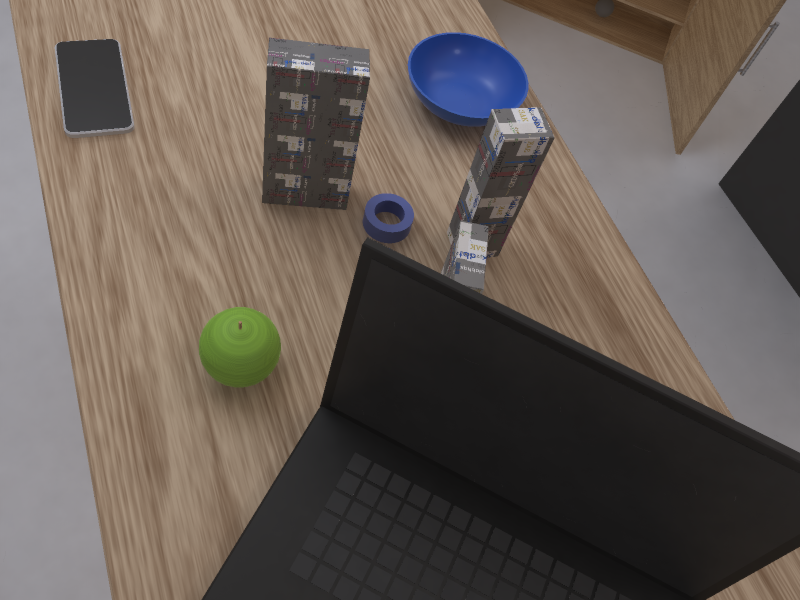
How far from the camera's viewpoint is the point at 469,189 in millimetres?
741

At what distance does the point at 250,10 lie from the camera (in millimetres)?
957

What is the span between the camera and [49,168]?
774 millimetres

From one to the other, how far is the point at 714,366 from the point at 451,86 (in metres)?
1.099

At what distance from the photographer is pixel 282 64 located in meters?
0.650

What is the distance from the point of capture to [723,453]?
494 mm

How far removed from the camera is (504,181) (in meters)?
0.702

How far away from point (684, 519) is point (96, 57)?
75.9 cm

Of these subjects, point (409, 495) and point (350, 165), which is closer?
point (409, 495)

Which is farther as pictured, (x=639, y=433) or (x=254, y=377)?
(x=254, y=377)

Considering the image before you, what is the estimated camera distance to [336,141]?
0.724m

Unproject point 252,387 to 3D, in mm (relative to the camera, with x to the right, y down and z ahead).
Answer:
(-132, 78, 683)

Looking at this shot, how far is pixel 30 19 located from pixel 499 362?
0.712 meters

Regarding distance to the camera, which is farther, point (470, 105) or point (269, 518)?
point (470, 105)

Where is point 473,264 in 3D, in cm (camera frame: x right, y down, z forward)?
(6.7, -3.2, 69.2)

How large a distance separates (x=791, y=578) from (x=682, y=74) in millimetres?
1761

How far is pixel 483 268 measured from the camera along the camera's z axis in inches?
27.21
